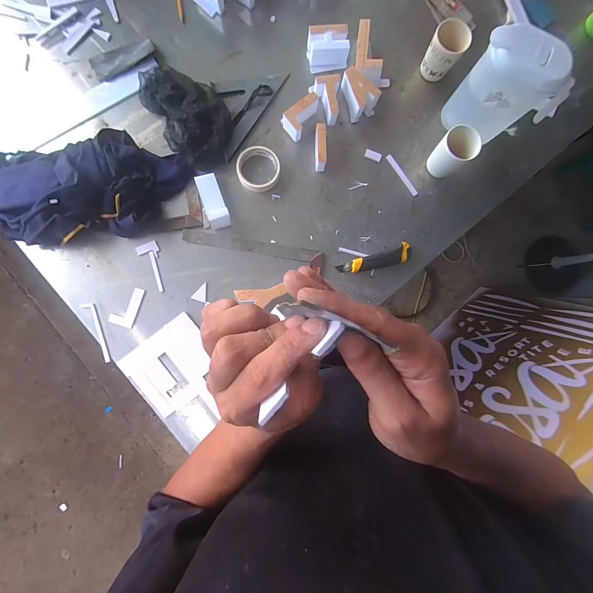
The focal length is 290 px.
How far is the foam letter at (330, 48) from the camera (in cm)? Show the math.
Edge pixels: (328, 24), (328, 72)
Real size ≈ 10.3 cm
Size in the image = 72 − 24 = 48 px
Depth = focal length × real size ÷ size in the image = 290 × 10.3 ÷ 48 = 62.2 cm
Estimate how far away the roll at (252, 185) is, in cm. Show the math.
Edge pixels: (258, 145), (258, 192)
Real size ≈ 9.9 cm
Size in the image = 192 − 145 = 47 px
Depth = focal length × real size ÷ size in the image = 290 × 9.9 ÷ 47 = 61.1 cm
